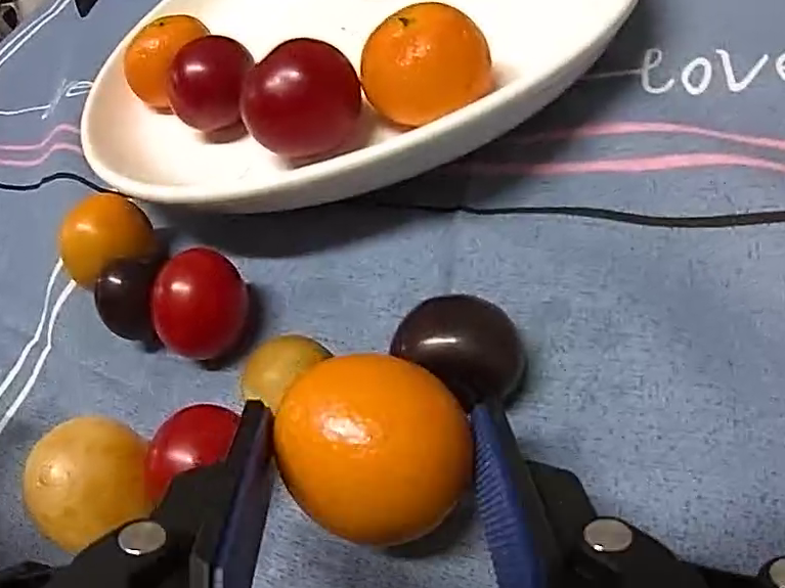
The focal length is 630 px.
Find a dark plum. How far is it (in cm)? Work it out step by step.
Pixel: (459, 349)
Edges: (414, 308), (521, 385)
Apparent span = √((521 − 414)² + (385 − 308)²) = 132 px
Real span ≈ 3.1 cm
Distance = focal length × real span ÷ apparent span = 630 × 3.1 ÷ 132 = 14.8 cm
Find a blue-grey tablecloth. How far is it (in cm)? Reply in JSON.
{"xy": [745, 359], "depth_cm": 12.7}
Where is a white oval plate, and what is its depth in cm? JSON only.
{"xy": [592, 42], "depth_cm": 16.8}
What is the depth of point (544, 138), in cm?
19.7
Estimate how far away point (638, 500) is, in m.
0.118
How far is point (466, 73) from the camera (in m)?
0.190
